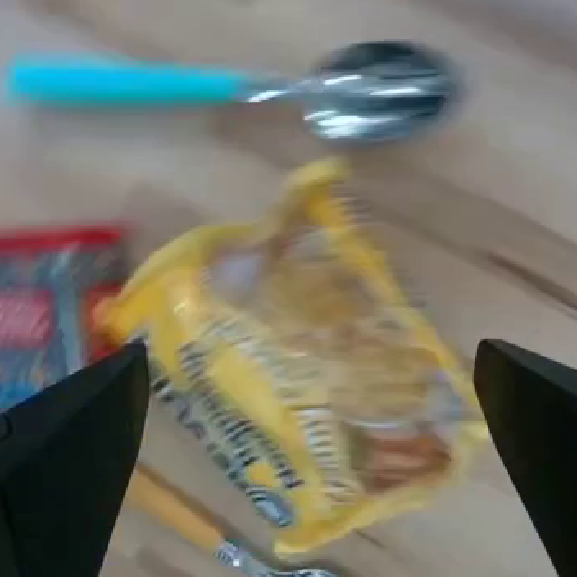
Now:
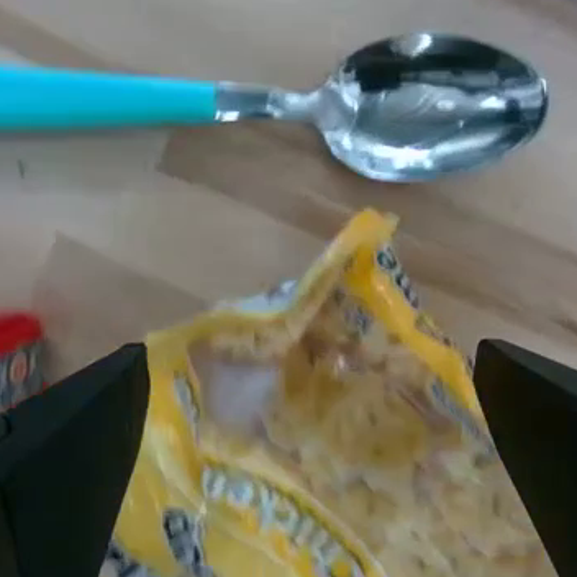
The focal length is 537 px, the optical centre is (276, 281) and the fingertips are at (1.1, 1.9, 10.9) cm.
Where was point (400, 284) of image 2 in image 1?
[342, 207]
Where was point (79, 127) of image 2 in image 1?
[157, 102]
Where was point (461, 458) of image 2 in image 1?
[371, 322]
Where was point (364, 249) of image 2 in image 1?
[316, 184]
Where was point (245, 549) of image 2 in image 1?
[229, 371]
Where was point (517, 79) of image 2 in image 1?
[434, 73]
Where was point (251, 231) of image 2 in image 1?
[261, 176]
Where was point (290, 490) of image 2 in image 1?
[262, 336]
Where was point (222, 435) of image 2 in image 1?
[221, 300]
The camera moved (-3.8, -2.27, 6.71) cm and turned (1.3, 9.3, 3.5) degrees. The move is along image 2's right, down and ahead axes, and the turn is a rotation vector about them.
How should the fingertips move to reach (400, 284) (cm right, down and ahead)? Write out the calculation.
In image 1: (342, 207)
Lens distortion: small
Without the rotation = (342, 207) rotated by (-1.3, -9.3, -3.5) degrees = (250, 219)
Parallax in x = 250 - 400 = -150 px
Pixels from centre = 250 - 276 = -26 px
Depth = (focal length * move right - pixels from centre * move ahead) / parallax = (537 * (-3.8) - (-26) * 6.71) / (-150) = (-2040.6 - (-174.46)) / (-150) = -1866.14 / (-150) = 12.4 cm
Right of the camera = (x - centre x) * depth / focal length = (400 - 276) * 12.4 / 537 = 2.9 cm
Down from the camera = (y - centre y) * depth / focal length = (284 - 281) * 12.4 / 537 = 0.1 cm
From the fingertips = (right, down, depth) - fingertips = (2.9, 0.1, 12.4) - (1.1, 1.9, 10.9) = (1.8, -1.8, 1.5) cm
Between the fingers? no
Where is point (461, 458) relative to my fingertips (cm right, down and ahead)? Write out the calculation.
In image 1: (371, 322)
Lens distortion: small
Without the rotation = (371, 322) rotated by (-1.3, -9.3, -3.5) degrees = (286, 330)
Parallax in x = 286 - 461 = -175 px
Pixels from centre = 286 - 276 = 10 px
Depth = (focal length * move right - pixels from centre * move ahead) / parallax = (537 * (-3.8) - 10 * 6.71) / (-175) = (-2040.6 - 67.1) / (-175) = -2107.7 / (-175) = 12.0 cm
Right of the camera = (x - centre x) * depth / focal length = (461 - 276) * 12.0 / 537 = 4.1 cm
Down from the camera = (y - centre y) * depth / focal length = (458 - 281) * 12.0 / 537 = 4.0 cm
From the fingertips = (right, down, depth) - fingertips = (4.1, 4.0, 12.0) - (1.1, 1.9, 10.9) = (3.0, 2.1, 1.1) cm
Between the fingers? no
